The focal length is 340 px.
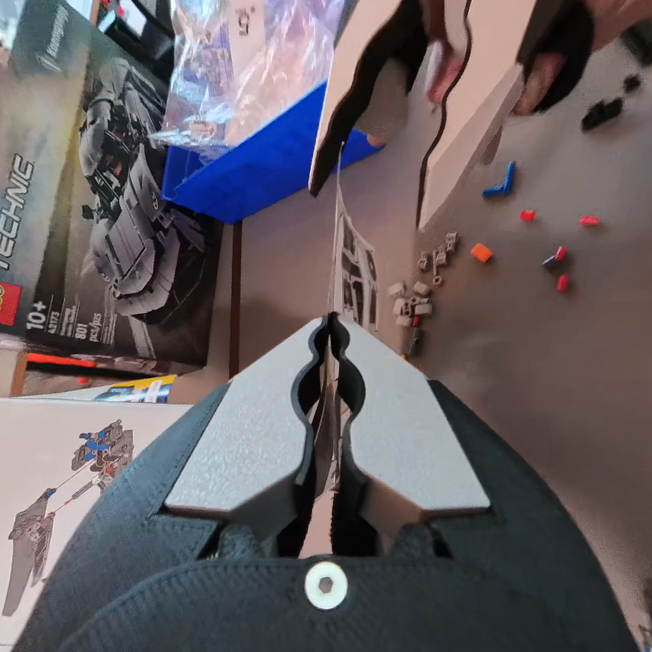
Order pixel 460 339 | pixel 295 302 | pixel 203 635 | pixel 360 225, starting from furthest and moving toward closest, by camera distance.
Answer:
pixel 295 302, pixel 360 225, pixel 460 339, pixel 203 635

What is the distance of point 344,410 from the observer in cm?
18.3

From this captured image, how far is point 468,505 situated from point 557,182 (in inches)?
11.26

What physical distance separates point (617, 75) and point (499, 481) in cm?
33.3

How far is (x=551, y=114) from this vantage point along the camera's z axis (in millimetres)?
277

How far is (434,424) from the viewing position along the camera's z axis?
3.12 inches

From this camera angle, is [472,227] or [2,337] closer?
[472,227]

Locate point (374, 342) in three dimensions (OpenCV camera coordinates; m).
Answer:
(0.016, 0.006, 0.112)

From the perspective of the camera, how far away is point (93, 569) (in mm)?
52

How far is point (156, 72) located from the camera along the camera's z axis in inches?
75.44

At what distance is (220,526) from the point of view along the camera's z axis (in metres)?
0.059

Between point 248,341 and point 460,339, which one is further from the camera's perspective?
point 248,341

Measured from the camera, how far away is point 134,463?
0.070m

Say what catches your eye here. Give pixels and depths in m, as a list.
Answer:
- sheet (351, 272): 0.159 m

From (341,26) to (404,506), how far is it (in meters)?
0.216

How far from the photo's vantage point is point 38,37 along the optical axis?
38.2cm

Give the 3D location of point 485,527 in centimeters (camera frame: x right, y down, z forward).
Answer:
(2.9, 3.6, 5.7)

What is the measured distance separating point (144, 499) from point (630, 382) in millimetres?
265
